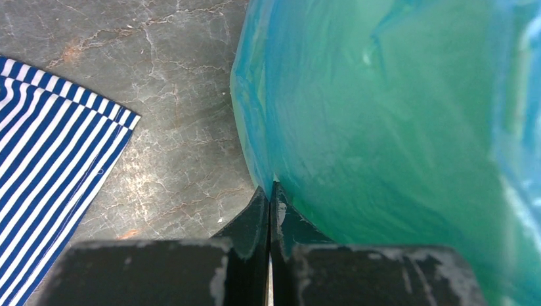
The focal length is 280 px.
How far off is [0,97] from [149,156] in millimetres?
115

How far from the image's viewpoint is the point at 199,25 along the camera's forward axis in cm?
25.8

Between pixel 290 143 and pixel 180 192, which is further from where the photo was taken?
pixel 180 192

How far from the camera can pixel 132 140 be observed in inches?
10.26

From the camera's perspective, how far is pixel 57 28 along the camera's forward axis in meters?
0.228

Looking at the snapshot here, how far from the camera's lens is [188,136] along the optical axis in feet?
0.901

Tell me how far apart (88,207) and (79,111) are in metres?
0.087

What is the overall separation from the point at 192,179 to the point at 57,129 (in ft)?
0.392

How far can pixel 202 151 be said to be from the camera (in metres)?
0.282

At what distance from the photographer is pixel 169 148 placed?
0.271m

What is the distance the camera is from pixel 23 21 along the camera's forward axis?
221mm

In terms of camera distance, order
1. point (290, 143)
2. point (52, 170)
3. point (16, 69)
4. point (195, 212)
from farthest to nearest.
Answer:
point (195, 212) > point (52, 170) > point (16, 69) > point (290, 143)

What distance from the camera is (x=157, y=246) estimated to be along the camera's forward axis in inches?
1.29

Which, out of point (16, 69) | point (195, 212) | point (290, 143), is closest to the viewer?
point (290, 143)

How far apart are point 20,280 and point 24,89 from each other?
168mm

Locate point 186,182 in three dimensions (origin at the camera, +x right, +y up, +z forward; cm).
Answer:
(-8.3, -2.9, 28.3)

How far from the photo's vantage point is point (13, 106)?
22.2cm

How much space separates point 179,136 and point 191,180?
4.5cm

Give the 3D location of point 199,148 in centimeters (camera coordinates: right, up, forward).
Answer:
(-6.9, 0.5, 28.0)

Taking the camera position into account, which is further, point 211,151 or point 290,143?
point 211,151

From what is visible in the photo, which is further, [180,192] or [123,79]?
[180,192]

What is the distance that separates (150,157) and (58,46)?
0.114 meters

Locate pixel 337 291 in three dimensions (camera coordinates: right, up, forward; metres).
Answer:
(0.007, -0.015, 0.030)
